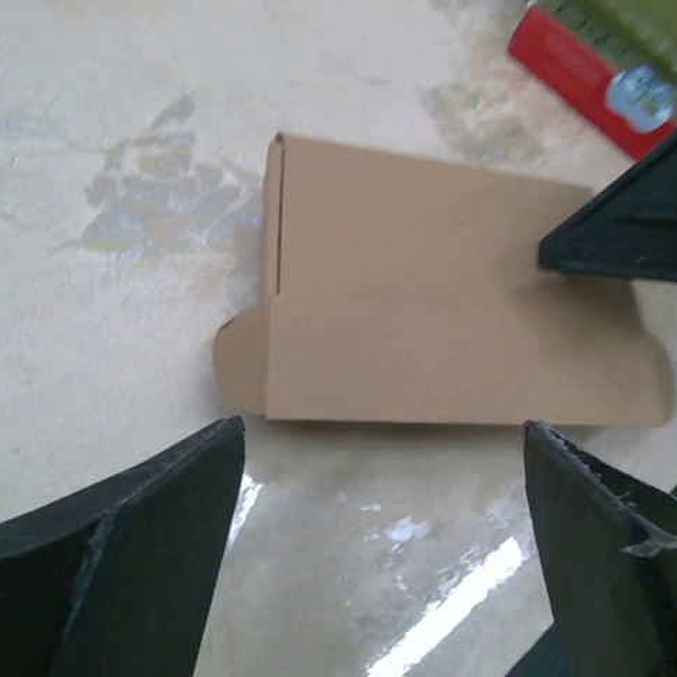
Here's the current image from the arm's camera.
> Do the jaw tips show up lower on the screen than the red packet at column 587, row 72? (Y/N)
Y.
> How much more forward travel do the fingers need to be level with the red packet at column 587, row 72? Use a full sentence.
The approach depth from the fingertips to the red packet at column 587, row 72 is about 33.4 centimetres.
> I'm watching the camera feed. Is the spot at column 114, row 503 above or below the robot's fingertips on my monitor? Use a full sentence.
In the photo, the spot at column 114, row 503 is below the robot's fingertips.
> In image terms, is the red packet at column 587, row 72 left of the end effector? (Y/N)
N.
